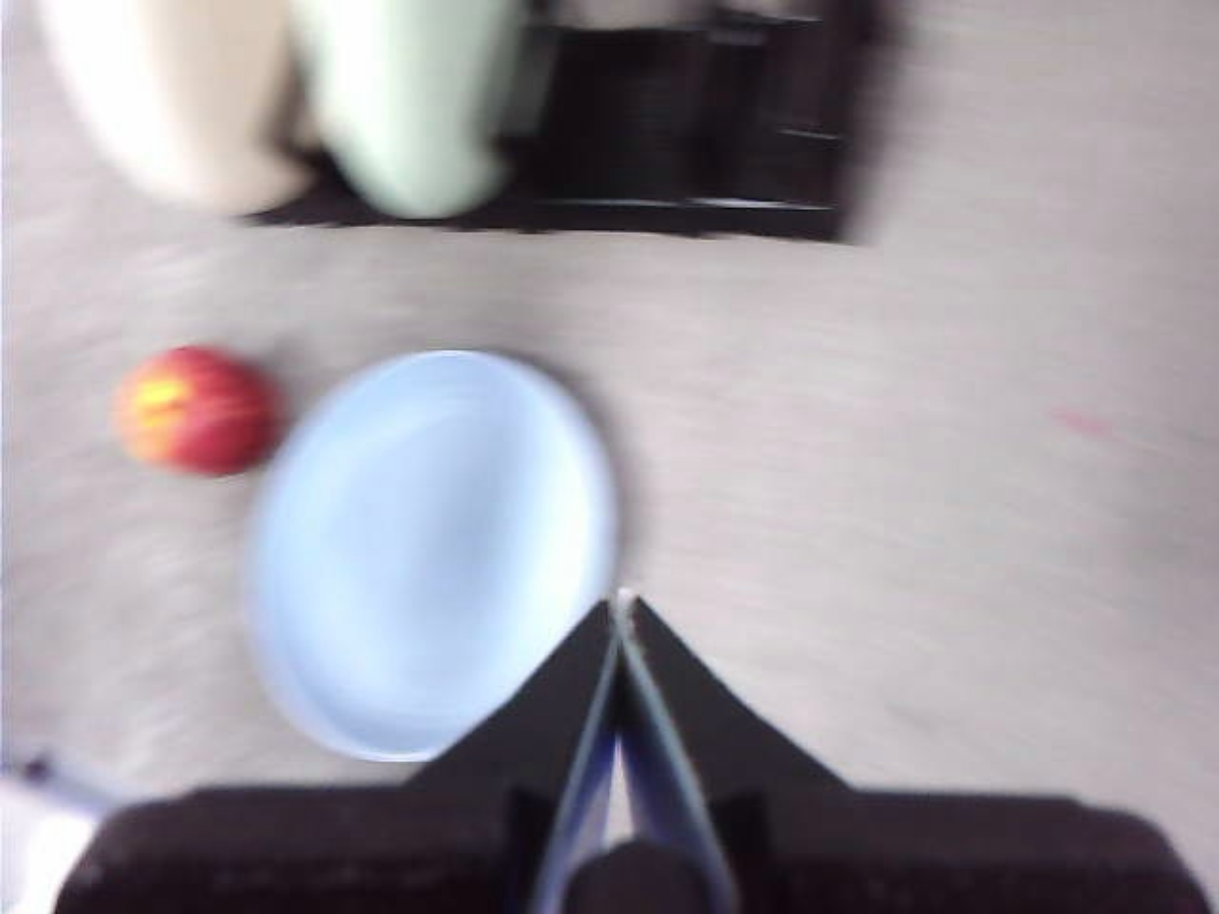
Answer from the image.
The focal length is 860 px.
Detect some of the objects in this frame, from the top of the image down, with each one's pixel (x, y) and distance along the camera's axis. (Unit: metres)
- light green cup: [408, 96]; 0.363 m
- red apple: [199, 410]; 0.448 m
- light blue plate: [433, 530]; 0.438 m

